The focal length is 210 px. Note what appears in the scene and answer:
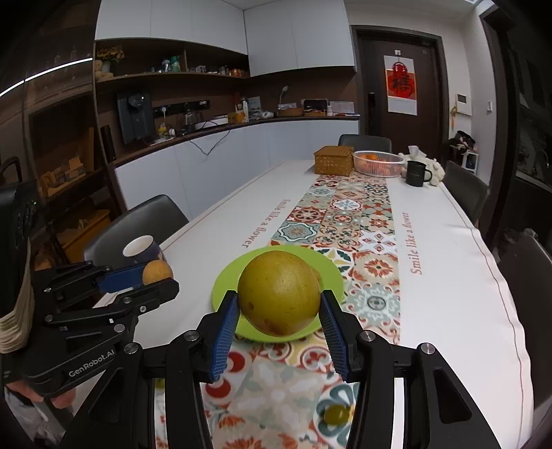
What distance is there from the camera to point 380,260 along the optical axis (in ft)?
1.300

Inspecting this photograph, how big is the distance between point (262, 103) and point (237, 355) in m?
2.456

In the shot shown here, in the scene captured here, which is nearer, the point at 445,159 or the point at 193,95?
the point at 193,95

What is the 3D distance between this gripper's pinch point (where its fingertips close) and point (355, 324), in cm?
5.6

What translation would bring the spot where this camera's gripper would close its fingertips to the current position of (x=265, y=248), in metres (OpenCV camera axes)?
(-0.029, -0.015, 0.310)

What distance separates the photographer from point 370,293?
33.0 cm

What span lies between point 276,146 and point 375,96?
48.64 inches

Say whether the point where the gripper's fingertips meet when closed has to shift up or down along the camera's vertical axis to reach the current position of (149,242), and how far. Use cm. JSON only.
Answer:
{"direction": "up", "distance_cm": 2.6}

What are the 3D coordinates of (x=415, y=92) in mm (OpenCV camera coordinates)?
(1437, -1527, 1497)

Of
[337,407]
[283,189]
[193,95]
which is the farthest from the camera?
[193,95]

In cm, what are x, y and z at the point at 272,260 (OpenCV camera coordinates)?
(-0.4, 1.2, 10.9)

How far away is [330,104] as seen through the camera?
1784mm

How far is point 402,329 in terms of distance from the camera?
26.0cm

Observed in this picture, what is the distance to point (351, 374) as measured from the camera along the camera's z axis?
6.0cm

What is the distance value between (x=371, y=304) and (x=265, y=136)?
77.58 inches

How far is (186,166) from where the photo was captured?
1.145 metres

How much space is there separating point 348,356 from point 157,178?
1.194 metres

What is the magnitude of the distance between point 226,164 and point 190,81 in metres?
0.903

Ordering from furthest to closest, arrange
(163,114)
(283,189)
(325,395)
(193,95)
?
1. (193,95)
2. (163,114)
3. (283,189)
4. (325,395)

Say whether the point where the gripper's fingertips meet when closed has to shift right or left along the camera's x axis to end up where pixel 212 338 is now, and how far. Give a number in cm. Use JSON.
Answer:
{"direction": "left", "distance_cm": 2.8}

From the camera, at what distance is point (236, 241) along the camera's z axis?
20.09 inches

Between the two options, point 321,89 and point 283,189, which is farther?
point 321,89

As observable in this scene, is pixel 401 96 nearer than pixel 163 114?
No

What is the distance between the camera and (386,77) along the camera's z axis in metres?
1.542

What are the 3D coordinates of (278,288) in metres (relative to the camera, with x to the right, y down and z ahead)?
(0.000, 0.024, 0.099)

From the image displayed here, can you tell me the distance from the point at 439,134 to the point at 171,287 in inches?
101.07

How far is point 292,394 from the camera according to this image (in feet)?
0.680
